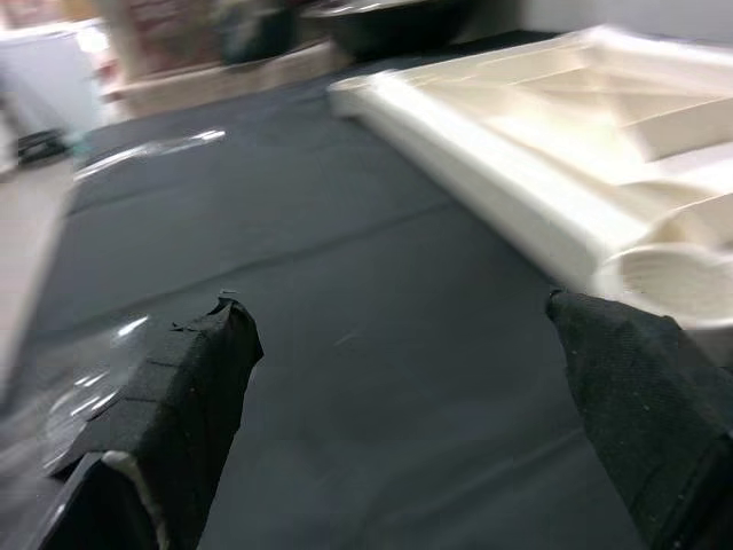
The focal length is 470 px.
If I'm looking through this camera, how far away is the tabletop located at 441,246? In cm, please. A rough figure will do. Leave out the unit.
31
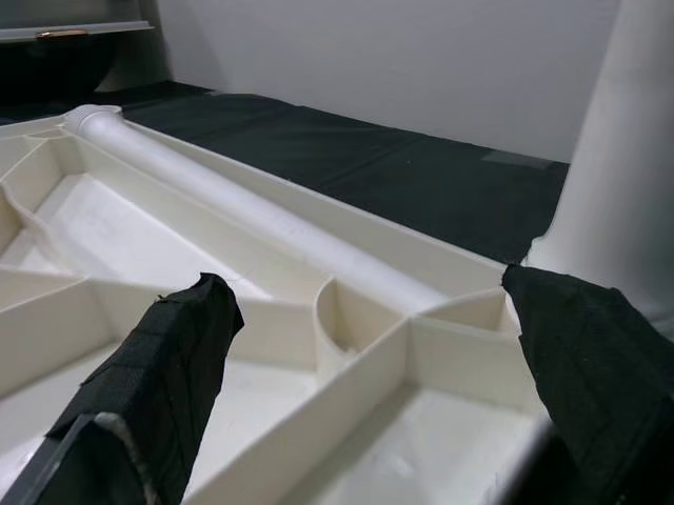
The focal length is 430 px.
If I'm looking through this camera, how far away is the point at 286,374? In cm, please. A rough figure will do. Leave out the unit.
18
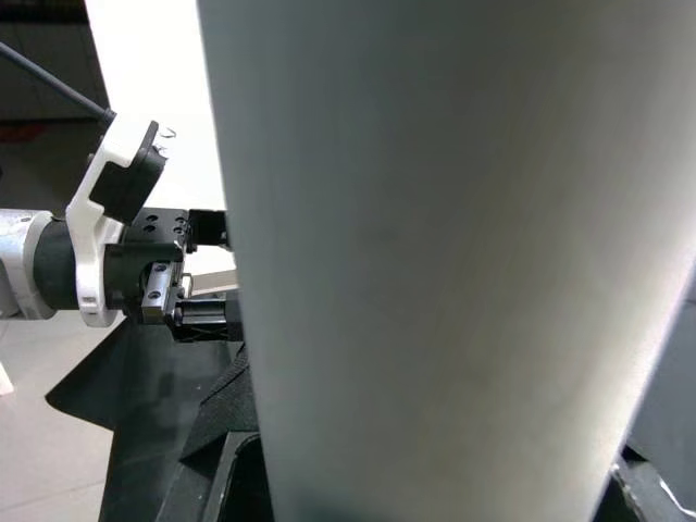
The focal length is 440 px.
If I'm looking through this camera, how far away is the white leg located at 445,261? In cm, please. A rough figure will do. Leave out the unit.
5
